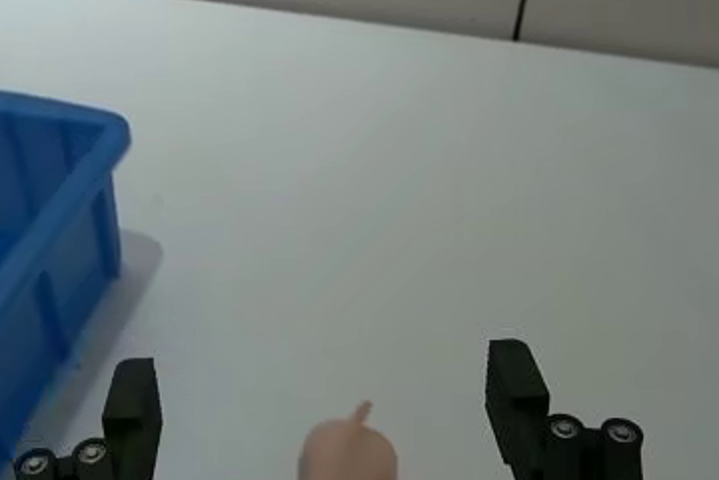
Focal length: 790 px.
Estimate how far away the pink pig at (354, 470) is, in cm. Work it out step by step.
Actual size: about 2.9 cm
Endpoints: (298, 470), (398, 470)
Size in pixels = 398 - 298 = 100 px
Distance = focal length * actual size / size in pixels = 790 * 2.9 / 100 = 22.9 cm
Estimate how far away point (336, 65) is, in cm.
49.2
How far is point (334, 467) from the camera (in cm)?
22.1
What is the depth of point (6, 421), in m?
0.26
